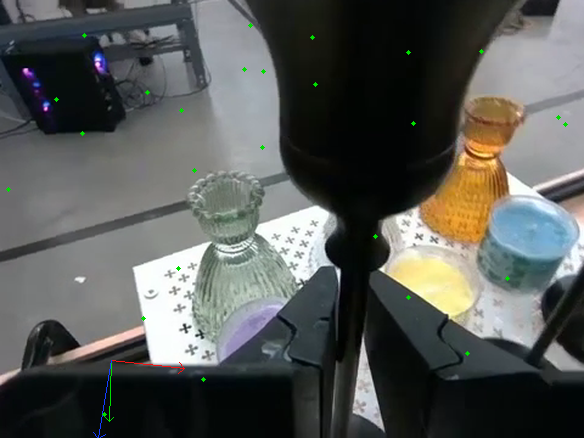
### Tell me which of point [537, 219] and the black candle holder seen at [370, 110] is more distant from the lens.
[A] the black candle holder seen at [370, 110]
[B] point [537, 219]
[B]

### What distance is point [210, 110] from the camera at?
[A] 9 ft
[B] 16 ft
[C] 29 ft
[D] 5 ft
[A]

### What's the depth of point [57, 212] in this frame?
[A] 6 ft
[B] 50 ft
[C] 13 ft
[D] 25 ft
[A]

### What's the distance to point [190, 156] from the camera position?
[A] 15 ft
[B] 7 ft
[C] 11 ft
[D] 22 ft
[B]

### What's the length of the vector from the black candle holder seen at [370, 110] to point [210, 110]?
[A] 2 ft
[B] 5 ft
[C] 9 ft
[C]

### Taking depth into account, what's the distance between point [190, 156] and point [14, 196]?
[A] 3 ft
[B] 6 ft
[A]

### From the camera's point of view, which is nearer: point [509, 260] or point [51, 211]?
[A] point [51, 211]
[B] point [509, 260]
[B]

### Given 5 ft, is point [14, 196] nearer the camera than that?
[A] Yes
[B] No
[B]

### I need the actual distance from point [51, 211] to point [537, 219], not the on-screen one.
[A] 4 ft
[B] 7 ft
[B]

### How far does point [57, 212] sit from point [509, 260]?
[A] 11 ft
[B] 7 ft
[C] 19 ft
[B]

